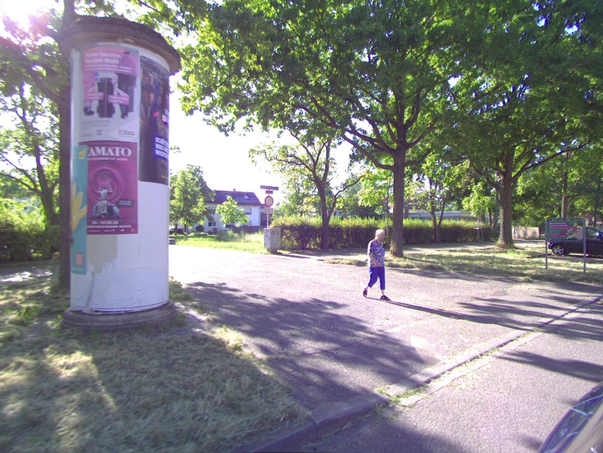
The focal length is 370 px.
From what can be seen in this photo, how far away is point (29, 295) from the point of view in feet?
21.5

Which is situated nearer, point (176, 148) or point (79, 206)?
point (79, 206)

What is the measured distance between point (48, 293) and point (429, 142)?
1495cm

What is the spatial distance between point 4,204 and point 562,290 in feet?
56.5

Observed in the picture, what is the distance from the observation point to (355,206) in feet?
187

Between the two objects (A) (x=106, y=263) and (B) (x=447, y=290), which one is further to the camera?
(B) (x=447, y=290)

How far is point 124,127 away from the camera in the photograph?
16.2 ft

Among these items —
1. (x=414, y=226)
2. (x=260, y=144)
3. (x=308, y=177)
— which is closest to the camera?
(x=260, y=144)

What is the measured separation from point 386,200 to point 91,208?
24647 millimetres

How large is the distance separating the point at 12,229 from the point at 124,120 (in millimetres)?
10536

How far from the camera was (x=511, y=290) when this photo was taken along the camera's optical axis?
933 cm

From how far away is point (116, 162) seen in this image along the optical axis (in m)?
4.86

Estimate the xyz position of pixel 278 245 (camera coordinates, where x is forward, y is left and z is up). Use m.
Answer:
(19.58, 1.21, -0.95)

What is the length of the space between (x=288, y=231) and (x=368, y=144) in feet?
21.5

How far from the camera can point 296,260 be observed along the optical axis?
15.7 metres

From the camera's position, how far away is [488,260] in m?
14.7

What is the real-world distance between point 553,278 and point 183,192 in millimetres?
36322

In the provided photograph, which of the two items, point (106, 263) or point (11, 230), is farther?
point (11, 230)

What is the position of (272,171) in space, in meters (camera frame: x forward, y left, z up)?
(22.69, 1.78, 3.20)

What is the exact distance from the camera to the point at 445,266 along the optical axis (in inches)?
517

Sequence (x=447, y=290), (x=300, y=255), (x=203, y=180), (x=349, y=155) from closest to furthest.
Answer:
(x=447, y=290) < (x=300, y=255) < (x=349, y=155) < (x=203, y=180)

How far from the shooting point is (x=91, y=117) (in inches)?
191

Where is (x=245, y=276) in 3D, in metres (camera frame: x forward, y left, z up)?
(10.73, 1.62, -1.37)
